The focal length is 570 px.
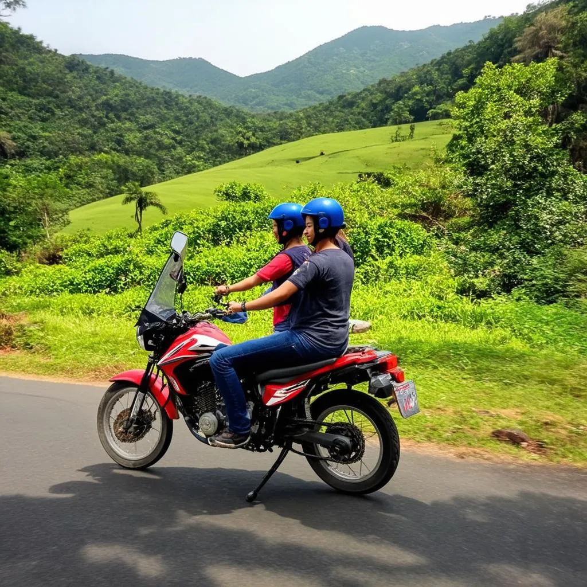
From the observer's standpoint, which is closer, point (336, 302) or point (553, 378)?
point (336, 302)

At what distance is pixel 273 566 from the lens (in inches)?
110

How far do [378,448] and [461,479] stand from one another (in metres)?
0.78

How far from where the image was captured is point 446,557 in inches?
114

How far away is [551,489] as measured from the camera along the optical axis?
12.5ft

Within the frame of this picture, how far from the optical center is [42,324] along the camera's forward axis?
32.3 ft

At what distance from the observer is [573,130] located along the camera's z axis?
35.4 metres

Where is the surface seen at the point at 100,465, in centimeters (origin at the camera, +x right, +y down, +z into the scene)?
(-143, 127, 420)

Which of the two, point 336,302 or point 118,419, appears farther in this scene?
point 118,419

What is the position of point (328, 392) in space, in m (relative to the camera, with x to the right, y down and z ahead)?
(0.23, 0.65, 3.71)

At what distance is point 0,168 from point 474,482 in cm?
6201

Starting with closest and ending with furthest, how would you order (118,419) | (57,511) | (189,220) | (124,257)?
(57,511) → (118,419) → (124,257) → (189,220)

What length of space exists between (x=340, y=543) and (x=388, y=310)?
839cm

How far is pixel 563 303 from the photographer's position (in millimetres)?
10930

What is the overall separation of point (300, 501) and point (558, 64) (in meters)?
42.5

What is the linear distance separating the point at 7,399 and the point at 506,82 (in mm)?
36399

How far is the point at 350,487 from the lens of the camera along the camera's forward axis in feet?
12.1

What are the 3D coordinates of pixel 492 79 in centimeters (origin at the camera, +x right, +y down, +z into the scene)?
(1249, -1342, 3559)

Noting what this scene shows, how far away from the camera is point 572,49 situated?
1597 inches

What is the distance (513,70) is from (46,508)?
132ft

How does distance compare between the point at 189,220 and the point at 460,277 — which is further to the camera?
the point at 189,220

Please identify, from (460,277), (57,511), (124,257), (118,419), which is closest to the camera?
(57,511)

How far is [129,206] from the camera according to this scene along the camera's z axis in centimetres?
4831
